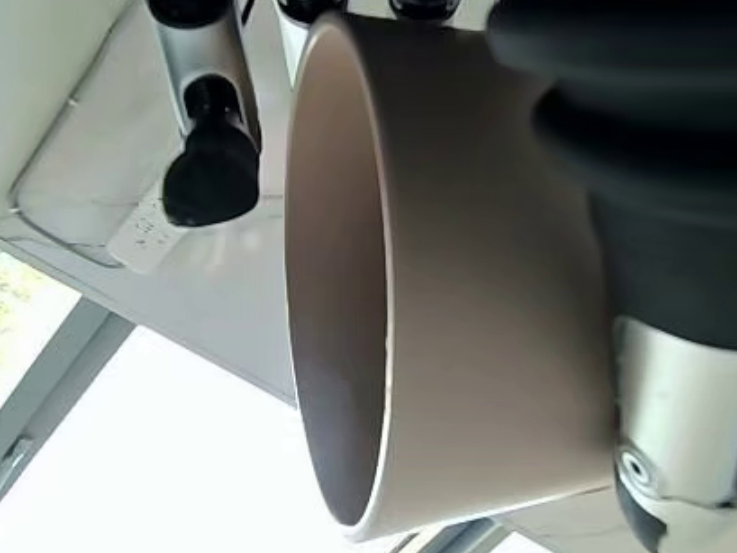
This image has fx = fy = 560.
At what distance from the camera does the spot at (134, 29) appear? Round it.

Approx. 61 cm

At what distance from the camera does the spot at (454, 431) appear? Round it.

Approx. 9 cm

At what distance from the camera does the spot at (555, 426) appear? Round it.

Approx. 9 cm

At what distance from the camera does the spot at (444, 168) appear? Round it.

Approx. 8 cm

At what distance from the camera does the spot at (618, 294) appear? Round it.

Approx. 7 cm

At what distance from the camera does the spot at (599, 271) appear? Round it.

Approx. 9 cm

